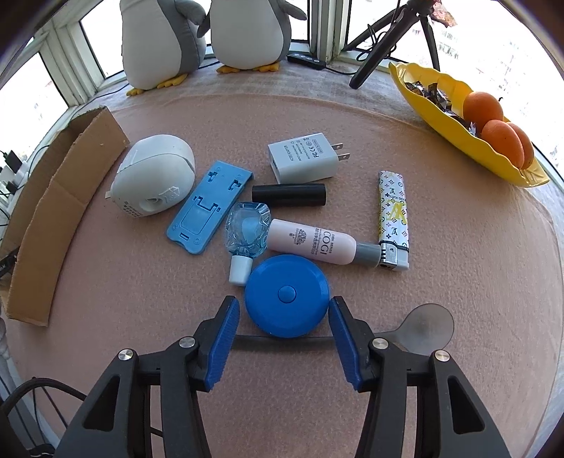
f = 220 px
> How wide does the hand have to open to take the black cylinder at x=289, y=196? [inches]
Around 0.6 in, I'd say.
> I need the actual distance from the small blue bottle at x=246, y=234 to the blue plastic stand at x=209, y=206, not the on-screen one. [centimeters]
Around 4.2 cm.
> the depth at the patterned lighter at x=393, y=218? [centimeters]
The depth is 14.0 cm.
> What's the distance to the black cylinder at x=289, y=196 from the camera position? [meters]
Its depth is about 0.147 m.
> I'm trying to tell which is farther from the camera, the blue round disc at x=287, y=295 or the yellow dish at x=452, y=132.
the yellow dish
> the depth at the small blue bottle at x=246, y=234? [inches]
That's 5.4 in.
